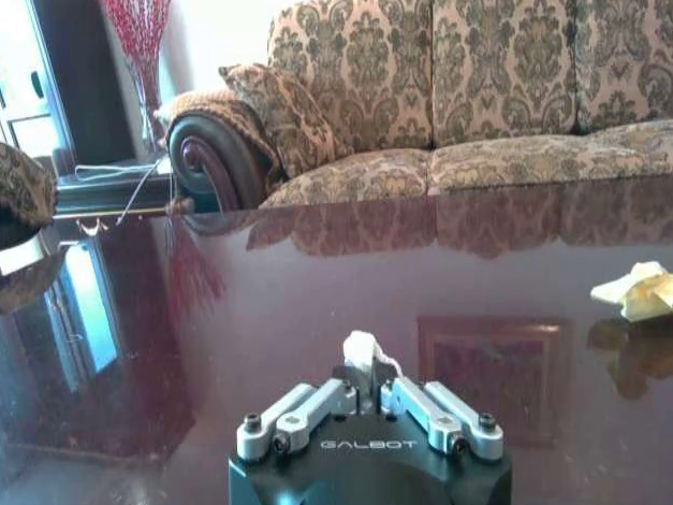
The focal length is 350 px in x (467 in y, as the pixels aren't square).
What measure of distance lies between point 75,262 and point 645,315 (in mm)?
717

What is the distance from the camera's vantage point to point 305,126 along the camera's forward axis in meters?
1.293

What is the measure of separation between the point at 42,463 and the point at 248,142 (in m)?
1.036

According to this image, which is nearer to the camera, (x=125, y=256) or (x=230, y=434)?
(x=230, y=434)

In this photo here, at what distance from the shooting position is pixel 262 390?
255 mm

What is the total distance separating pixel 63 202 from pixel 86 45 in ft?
3.224

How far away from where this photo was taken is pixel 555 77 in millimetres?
1327

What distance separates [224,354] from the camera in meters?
0.300

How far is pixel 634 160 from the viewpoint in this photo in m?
0.847

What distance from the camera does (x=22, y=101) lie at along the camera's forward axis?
200.8 cm

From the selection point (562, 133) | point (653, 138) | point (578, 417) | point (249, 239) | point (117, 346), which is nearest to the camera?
point (578, 417)

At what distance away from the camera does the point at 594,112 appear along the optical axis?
128.3 centimetres

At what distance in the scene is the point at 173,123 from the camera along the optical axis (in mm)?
1178

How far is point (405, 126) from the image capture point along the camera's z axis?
4.865 ft

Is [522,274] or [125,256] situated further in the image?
[125,256]

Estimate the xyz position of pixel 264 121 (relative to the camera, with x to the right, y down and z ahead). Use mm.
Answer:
(-255, -348, 1253)

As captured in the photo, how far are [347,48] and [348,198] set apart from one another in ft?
2.438

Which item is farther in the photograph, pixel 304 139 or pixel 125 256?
pixel 304 139

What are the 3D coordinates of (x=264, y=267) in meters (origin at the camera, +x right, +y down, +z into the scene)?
(-0.092, 0.014, 0.452)

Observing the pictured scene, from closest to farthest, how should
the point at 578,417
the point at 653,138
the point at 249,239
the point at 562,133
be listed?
the point at 578,417 < the point at 249,239 < the point at 653,138 < the point at 562,133

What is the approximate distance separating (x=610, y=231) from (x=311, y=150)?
3.282 ft

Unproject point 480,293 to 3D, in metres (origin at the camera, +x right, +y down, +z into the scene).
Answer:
(0.137, 0.029, 0.330)

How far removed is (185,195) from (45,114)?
1355mm
